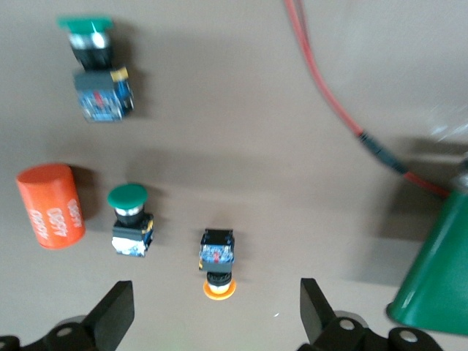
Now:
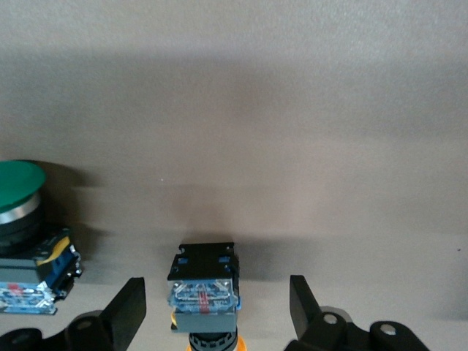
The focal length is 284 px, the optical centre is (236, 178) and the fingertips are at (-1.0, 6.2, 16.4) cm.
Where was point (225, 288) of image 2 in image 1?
[227, 251]
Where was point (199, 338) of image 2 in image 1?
[212, 275]
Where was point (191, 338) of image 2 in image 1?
[208, 274]
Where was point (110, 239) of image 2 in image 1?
[170, 222]
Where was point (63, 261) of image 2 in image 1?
[148, 232]
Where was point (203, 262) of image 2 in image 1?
[217, 237]
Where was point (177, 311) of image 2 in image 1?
[202, 260]
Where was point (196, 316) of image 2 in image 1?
[212, 263]
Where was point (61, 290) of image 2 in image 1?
[147, 246]
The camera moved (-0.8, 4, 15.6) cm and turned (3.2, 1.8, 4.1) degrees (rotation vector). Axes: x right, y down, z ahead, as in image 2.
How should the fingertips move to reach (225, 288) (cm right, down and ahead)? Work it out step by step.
Same point in image 1: (227, 251)
Lens distortion: small, but the parallax is too slight for a reliable depth
Depth ≈ 14.1 cm
Right of the camera = (x − centre x) × depth ÷ focal length = (225 − 236) × 14.1 ÷ 284 = -0.5 cm
Down from the camera = (y − centre y) × depth ÷ focal length = (288 − 178) × 14.1 ÷ 284 = 5.5 cm
Offset = (right, down, depth) − fingertips = (-0.5, 5.5, 14.1) − (-1.0, 6.2, 16.4) = (0.5, -0.7, -2.3) cm
Is that point where the fingertips would close? yes
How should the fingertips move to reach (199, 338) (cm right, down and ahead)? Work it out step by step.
Same point in image 1: (212, 275)
Lens distortion: small
With the camera's turn undone = (212, 275) rotated by (-3.2, -1.8, -4.1) degrees = (210, 295)
Disparity in y = 295 − 338 = -43 px
Pixels from centre = 295 − 178 = 117 px
Depth = (focal length × move down − pixels from centre × move ahead) ÷ disparity = (284 × 4 − 117 × 15.6) ÷ (-43) = (1136 − 1825.2) ÷ (-43) = -689.2 ÷ (-43) = 16.0 cm
Right of the camera = (x − centre x) × depth ÷ focal length = (199 − 236) × 16.0 ÷ 284 = -2.1 cm
Down from the camera = (y − centre y) × depth ÷ focal length = (338 − 178) × 16.0 ÷ 284 = 9.0 cm
Offset = (right, down, depth) − fingertips = (-2.1, 9.0, 16.0) − (-1.0, 6.2, 16.4) = (-1.1, 2.8, -0.4) cm
Is that point where the fingertips would close? no
